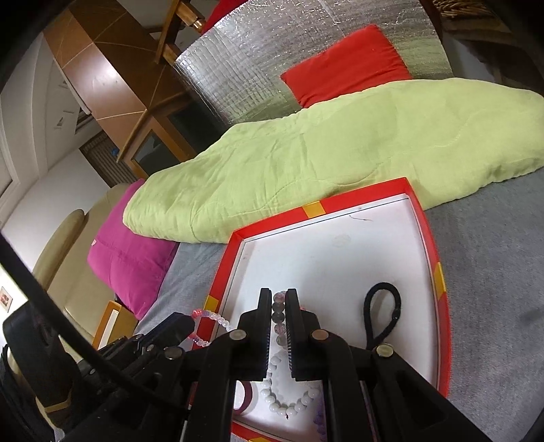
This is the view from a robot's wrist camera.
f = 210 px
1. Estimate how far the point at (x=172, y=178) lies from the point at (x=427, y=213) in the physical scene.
~19.5 inches.
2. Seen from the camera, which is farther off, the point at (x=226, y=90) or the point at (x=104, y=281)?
The point at (x=226, y=90).
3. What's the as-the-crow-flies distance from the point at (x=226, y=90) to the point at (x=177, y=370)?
~36.9 inches.
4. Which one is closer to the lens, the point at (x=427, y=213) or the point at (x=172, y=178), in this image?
The point at (x=427, y=213).
